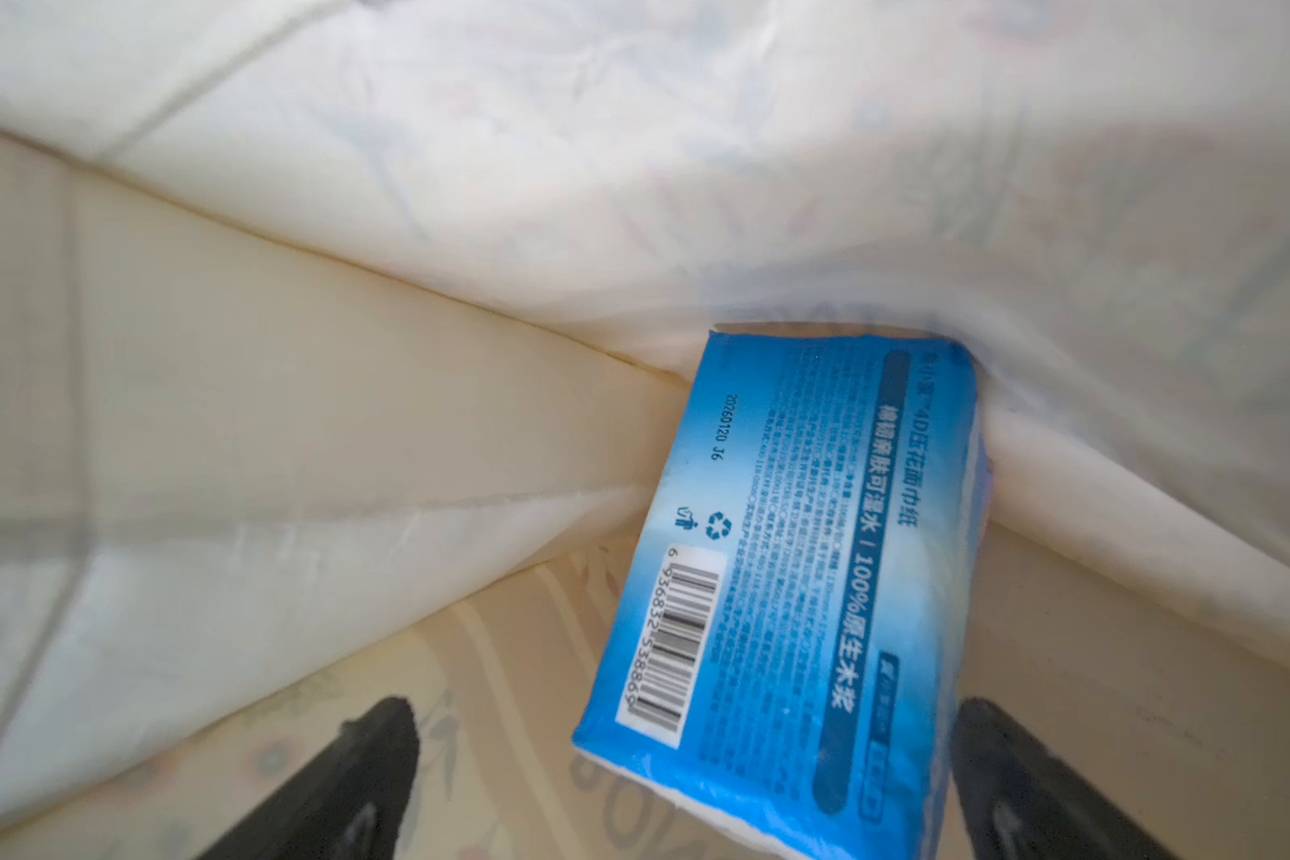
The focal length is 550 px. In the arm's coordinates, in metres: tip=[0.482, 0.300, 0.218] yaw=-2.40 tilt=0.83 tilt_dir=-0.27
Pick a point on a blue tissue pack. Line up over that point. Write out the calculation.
Blue tissue pack: at (774, 682)
Spot straight below the gripper: (774, 669)
Offset right in the picture ≈ 0.001 m
Offset up in the picture ≈ -0.002 m
Picture right, in the arm's axes = (cos(yaw), sin(yaw)) = (cos(-2.40), sin(-2.40)) = (-0.737, -0.675)
Picture up, in the arm's axes = (-sin(yaw), cos(yaw)) = (0.675, -0.737)
Move = offset right * picture right + offset up * picture up = 0.001 * (-0.737, -0.675) + (-0.002) * (0.675, -0.737) = (-0.002, 0.001) m
Target = tip + move = (0.482, 0.300) + (-0.002, 0.001) = (0.480, 0.301) m
Length of the move = sqrt((-0.002)^2 + 0.001^2) = 0.002 m
Lined up to begin with (within 0.02 m)? 0.002 < 0.02, so yes
